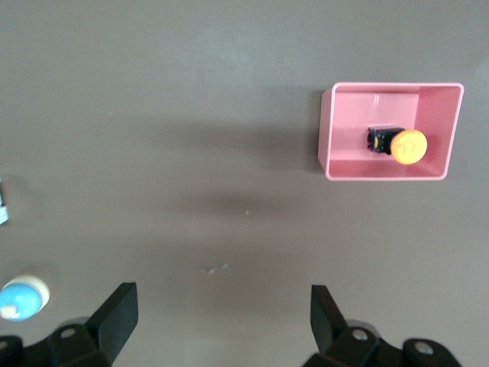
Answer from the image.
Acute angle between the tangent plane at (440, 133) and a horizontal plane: 86 deg
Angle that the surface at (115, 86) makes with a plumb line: 90 deg
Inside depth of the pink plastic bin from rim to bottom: 6.8 cm
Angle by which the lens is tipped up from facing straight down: 16 deg
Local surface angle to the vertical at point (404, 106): 88 deg
